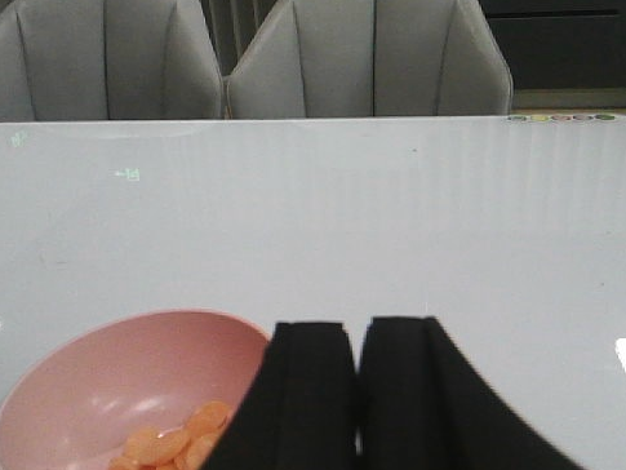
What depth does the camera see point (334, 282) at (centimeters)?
49.8 centimeters
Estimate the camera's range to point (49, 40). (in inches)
45.9 inches
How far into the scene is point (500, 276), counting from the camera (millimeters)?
490 millimeters
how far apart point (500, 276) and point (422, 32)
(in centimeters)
69.9 centimeters
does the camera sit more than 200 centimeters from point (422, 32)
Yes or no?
no
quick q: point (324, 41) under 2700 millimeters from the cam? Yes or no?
yes
